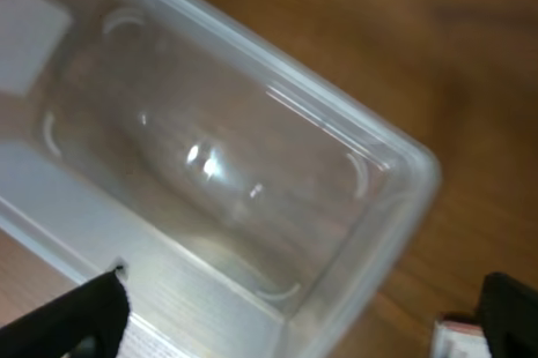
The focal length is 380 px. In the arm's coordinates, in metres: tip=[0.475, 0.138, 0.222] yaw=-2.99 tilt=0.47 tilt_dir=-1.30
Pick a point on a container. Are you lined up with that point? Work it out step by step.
Container: pixel (147, 144)
Where the gripper would land: (317, 216)
Gap right in the image ~ -0.153 m
Gap up in the image ~ 0.062 m
Image right, in the arm's axes = (cos(yaw), sin(yaw)) = (cos(-2.99), sin(-2.99)) = (-0.989, -0.151)
Image up, in the arm's axes = (-sin(yaw), cos(yaw)) = (0.151, -0.989)
Move = gap right * image right + gap up * image up = -0.153 * (-0.989, -0.151) + 0.062 * (0.151, -0.989) = (0.161, -0.038) m
Target = tip + move = (0.475, 0.138) + (0.161, -0.038) = (0.636, 0.100) m
Length of the move = sqrt(0.161**2 + (-0.038)**2) = 0.165 m
Lined up (within 0.02 m)? 0.165 >= 0.02, so no
